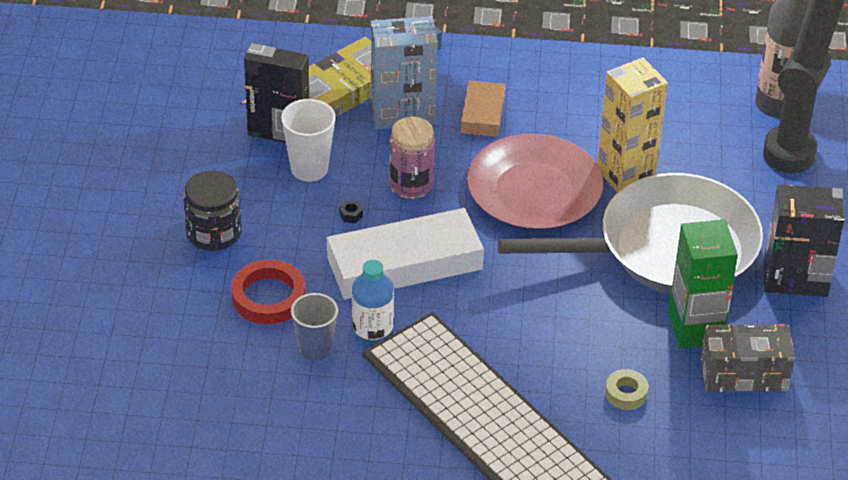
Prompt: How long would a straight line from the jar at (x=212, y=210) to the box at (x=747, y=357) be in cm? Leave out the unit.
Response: 81

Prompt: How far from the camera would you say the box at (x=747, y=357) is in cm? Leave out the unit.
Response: 320

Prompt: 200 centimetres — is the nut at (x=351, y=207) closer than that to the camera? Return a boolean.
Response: false

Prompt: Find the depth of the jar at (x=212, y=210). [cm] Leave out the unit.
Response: 336

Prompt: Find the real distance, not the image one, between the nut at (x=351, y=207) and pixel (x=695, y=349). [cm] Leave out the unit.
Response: 58

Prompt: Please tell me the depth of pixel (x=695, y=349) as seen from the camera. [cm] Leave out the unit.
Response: 330

